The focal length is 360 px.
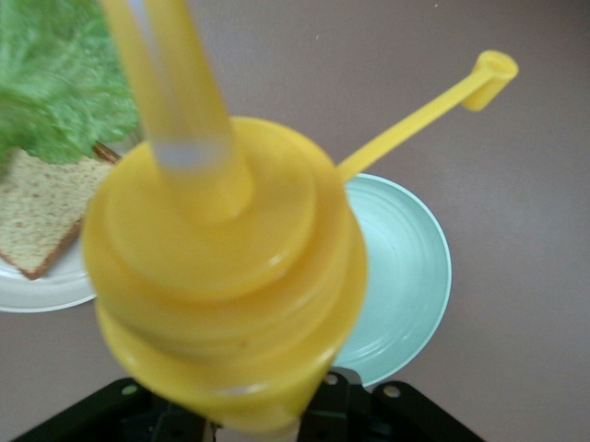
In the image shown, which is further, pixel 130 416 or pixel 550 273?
pixel 550 273

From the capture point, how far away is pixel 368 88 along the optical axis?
0.971ft

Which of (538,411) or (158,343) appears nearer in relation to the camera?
(158,343)

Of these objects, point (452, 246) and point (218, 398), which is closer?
point (218, 398)

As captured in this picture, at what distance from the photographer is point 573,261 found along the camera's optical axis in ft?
1.20

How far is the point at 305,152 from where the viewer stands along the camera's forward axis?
8.8cm

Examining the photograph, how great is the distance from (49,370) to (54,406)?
0.117 feet

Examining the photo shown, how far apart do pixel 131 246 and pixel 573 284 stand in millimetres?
447

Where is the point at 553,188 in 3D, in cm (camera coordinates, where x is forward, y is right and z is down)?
(34.4, 24.9, -3.3)

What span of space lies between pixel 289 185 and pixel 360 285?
0.04 meters

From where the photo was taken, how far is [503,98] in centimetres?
31.6

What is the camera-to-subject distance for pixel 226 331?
7.1cm

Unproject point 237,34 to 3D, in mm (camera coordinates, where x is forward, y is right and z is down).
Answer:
(271, -46, -144)

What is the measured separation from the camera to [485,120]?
31.8 centimetres

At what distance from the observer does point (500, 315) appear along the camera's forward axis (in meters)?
0.36

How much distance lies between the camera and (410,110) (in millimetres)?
306

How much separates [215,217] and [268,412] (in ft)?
0.17

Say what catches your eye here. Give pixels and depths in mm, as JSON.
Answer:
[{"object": "yellow squeeze bottle", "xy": [225, 268], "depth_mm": 70}]
